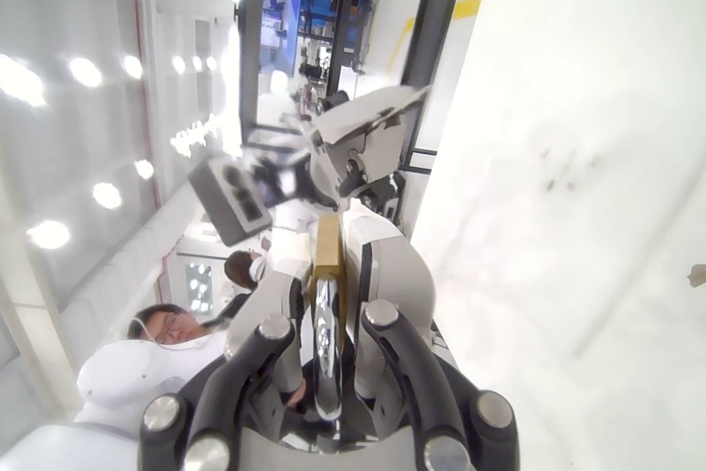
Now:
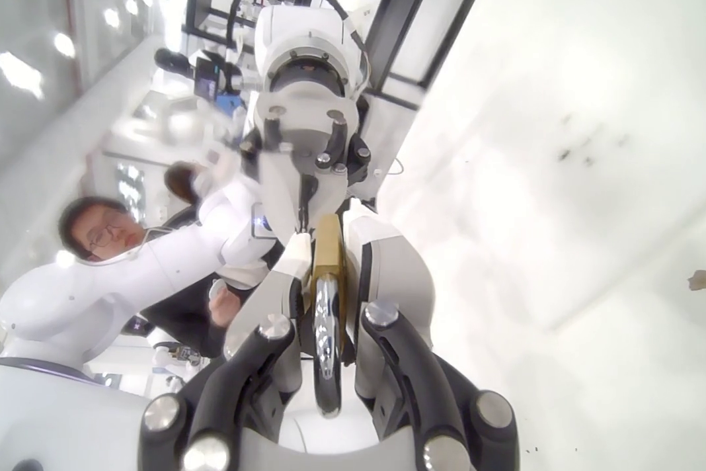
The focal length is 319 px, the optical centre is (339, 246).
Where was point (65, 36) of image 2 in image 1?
[147, 162]
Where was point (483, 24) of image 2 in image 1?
[467, 92]
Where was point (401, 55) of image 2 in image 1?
[422, 132]
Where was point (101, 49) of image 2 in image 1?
[175, 169]
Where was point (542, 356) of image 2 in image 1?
[571, 388]
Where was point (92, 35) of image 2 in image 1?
[167, 158]
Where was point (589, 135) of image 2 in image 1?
[565, 163]
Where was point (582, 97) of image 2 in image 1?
[553, 132]
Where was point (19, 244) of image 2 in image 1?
[102, 341]
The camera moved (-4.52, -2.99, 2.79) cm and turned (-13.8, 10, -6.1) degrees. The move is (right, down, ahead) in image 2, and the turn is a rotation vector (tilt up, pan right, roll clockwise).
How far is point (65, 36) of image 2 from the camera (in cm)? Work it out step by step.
Same point in image 1: (147, 162)
Lens distortion: too large to triangulate
Estimated depth ≈ 349.1 cm
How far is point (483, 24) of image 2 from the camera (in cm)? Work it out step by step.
Same point in image 1: (467, 92)
Lens distortion: too large to triangulate
Estimated depth ≈ 38.6 cm
